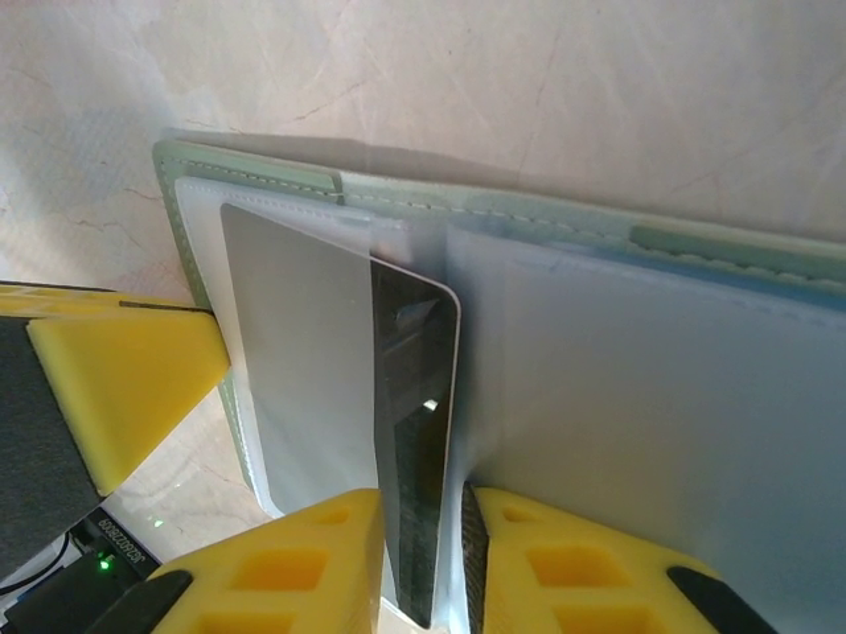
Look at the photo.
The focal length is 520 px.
The thin rectangular grey credit card at pixel (303, 330) closer than 2 centimetres to the fingertips?
[A] No [B] Yes
Answer:
A
